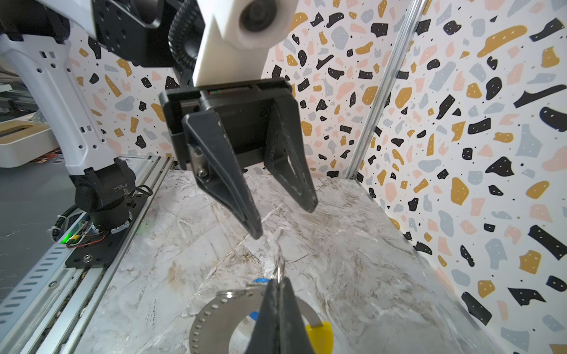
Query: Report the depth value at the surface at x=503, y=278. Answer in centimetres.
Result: 40.4 centimetres
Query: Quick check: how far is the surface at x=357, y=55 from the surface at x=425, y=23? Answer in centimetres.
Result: 19.9 centimetres
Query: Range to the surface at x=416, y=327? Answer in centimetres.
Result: 39.0 centimetres
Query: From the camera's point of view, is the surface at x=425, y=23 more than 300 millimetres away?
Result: Yep
